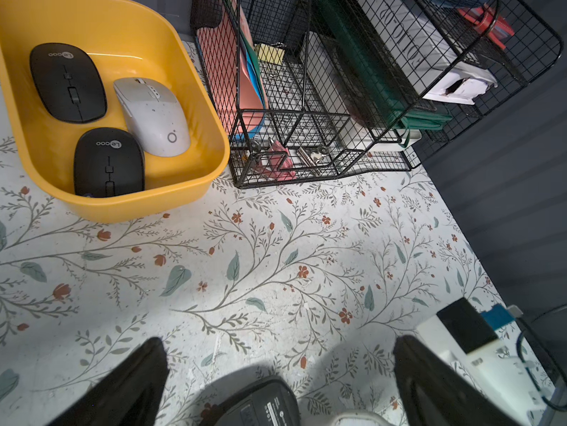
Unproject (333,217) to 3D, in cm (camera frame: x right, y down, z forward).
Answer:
(7.6, 0.6, 36.7)

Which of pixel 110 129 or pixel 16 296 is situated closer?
pixel 16 296

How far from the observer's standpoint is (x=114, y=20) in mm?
279

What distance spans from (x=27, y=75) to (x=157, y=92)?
0.379 ft

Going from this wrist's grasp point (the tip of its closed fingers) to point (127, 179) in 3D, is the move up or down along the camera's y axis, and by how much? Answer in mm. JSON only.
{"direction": "up", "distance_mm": 81}

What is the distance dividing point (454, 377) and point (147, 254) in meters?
0.25

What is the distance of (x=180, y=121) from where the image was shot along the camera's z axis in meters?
0.28

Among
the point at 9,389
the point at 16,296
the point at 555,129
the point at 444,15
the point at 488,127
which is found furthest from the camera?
the point at 488,127

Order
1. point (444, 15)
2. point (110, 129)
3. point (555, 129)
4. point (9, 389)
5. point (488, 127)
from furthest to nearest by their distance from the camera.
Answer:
point (488, 127), point (555, 129), point (444, 15), point (110, 129), point (9, 389)

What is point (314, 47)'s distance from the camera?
18.91 inches

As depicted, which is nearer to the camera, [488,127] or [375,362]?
[375,362]

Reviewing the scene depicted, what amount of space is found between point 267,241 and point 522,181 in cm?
51.2

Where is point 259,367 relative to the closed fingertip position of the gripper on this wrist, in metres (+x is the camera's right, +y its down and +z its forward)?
(-0.022, 0.095, 0.143)

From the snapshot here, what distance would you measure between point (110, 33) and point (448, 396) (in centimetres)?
42.4

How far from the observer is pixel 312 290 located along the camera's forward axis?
300 mm

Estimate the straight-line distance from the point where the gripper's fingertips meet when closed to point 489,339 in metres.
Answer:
0.16

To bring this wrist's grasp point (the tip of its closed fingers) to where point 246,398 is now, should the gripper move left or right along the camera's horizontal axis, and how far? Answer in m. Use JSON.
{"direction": "left", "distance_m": 0.028}

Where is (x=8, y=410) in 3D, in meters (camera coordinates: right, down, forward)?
(-0.190, 0.127, 0.159)

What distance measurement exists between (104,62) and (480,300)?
684 mm

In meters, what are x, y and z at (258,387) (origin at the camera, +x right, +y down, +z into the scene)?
(-0.023, 0.146, 0.212)

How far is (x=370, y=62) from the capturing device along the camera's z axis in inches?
14.50

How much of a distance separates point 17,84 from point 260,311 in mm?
296

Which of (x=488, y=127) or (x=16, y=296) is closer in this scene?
(x=16, y=296)

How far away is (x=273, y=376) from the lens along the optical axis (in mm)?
240

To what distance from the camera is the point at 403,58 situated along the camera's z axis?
1.050 feet

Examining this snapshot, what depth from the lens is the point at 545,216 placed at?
1.466 feet

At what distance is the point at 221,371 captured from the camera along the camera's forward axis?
0.730ft
